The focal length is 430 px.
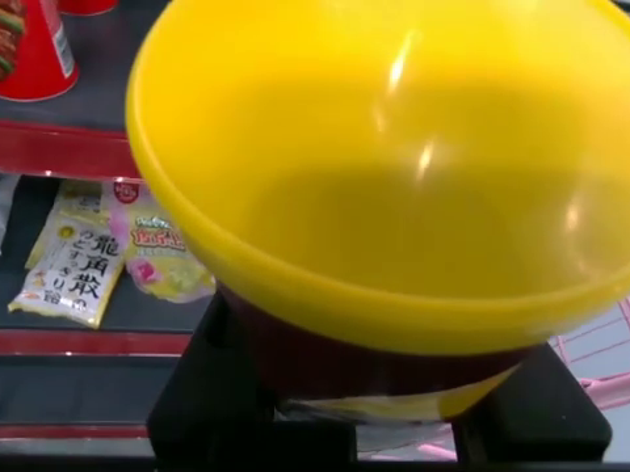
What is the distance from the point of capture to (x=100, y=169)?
33.9cm

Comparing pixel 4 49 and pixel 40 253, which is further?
pixel 40 253

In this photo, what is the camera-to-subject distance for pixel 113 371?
0.988m

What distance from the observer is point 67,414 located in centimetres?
92.8

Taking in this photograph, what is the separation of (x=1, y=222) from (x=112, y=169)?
0.497 metres

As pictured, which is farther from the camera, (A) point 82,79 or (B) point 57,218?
(B) point 57,218

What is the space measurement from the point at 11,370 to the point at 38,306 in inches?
18.22

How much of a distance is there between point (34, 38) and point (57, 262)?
465 millimetres

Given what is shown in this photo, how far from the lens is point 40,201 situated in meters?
0.741

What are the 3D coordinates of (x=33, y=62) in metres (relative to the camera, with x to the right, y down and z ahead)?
(-0.196, -0.121, 0.296)

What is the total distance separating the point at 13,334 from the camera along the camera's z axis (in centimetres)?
62.5

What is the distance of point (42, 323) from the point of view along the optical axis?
0.631 m

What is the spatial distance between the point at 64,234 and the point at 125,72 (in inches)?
17.01

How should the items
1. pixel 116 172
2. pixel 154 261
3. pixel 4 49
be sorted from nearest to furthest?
pixel 4 49 < pixel 116 172 < pixel 154 261

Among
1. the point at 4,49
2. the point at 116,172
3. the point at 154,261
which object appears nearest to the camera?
the point at 4,49

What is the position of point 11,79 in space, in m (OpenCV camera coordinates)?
(-0.215, -0.111, 0.302)

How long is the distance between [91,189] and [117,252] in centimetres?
14.6

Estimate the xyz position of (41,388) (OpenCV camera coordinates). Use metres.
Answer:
(-0.606, 0.338, 0.943)

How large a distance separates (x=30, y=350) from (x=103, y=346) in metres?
0.105

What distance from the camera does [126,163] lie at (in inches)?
13.32

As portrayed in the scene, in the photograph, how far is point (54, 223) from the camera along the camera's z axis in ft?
2.293

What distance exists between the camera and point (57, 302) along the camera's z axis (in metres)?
0.635

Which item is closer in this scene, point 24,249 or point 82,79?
point 82,79
